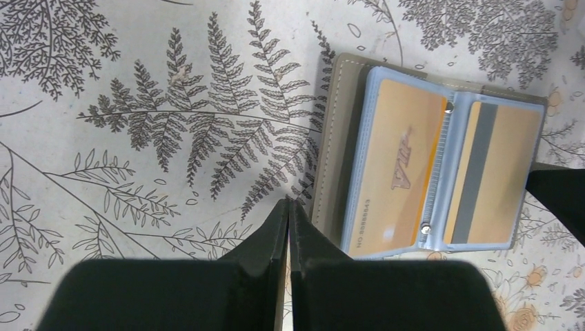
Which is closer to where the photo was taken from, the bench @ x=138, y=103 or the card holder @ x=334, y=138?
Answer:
bench
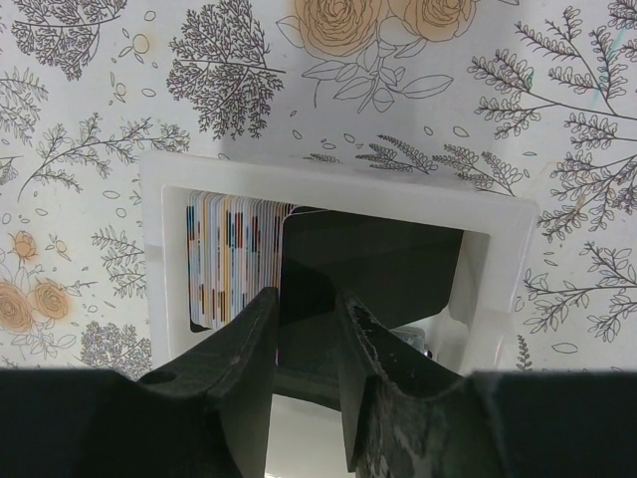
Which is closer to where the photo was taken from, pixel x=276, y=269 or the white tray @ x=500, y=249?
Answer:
white tray @ x=500, y=249
